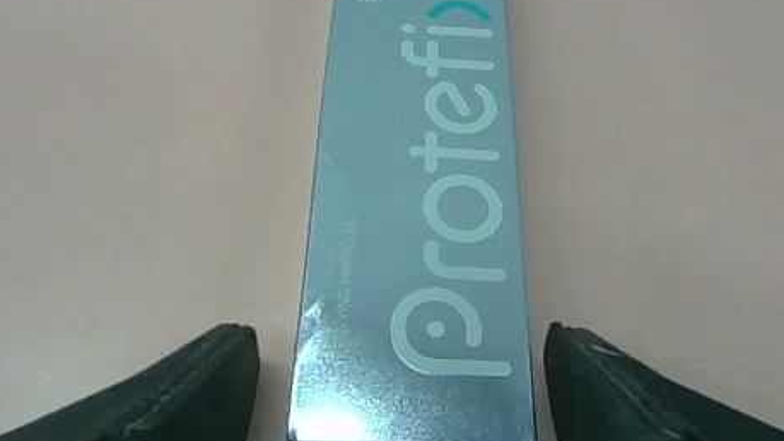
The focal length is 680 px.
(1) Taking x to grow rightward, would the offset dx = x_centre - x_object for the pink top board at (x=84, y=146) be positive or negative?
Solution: positive
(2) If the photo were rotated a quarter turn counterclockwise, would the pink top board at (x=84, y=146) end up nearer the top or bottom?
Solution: bottom
